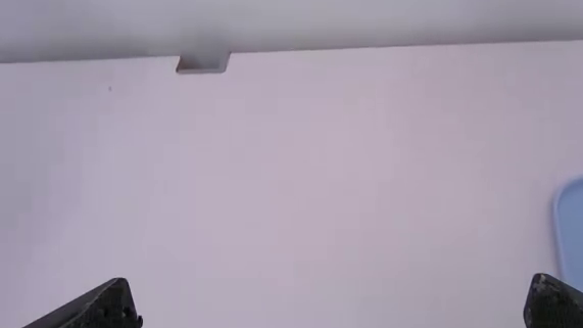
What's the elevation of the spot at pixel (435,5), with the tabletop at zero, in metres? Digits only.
0.037

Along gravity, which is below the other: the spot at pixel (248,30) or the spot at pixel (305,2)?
spot at pixel (248,30)

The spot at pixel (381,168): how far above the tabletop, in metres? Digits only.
0.000

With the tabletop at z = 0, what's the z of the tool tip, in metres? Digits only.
0.231

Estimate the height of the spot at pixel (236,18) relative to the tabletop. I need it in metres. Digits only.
0.035

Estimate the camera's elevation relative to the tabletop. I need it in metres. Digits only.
0.329

